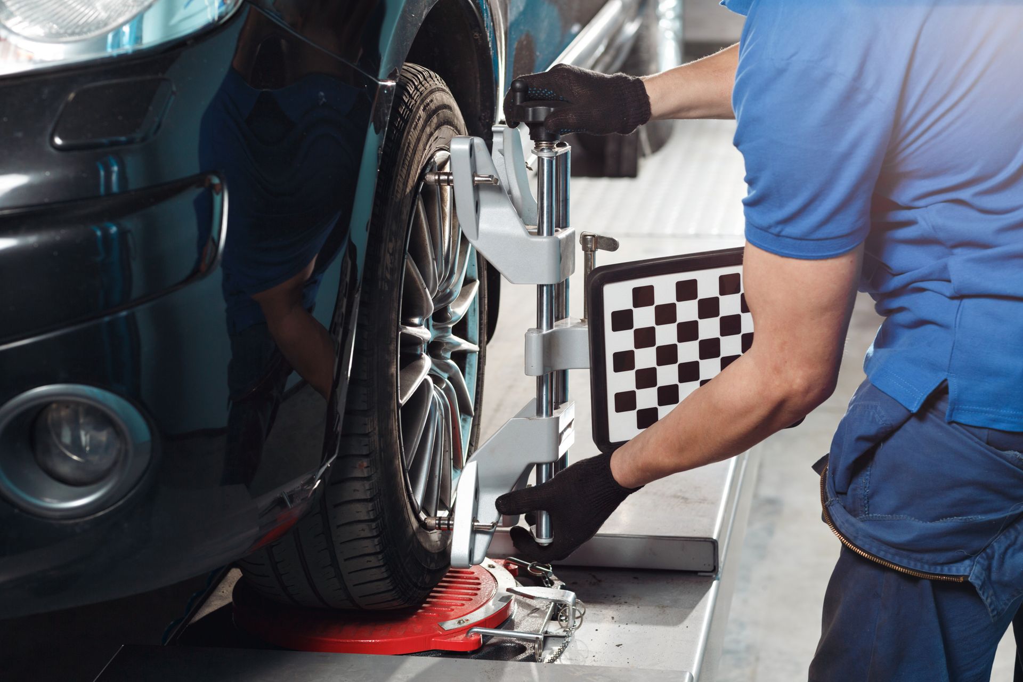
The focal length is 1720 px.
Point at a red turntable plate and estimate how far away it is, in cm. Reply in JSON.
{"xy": [388, 627], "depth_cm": 207.2}
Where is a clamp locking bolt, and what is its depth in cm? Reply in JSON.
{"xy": [590, 258], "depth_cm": 207.3}
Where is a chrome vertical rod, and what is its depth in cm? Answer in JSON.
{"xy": [545, 308], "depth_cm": 203.7}
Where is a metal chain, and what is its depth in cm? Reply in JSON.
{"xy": [561, 613], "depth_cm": 215.7}
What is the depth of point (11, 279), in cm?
155.7
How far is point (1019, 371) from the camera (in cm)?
169.1
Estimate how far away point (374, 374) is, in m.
1.89
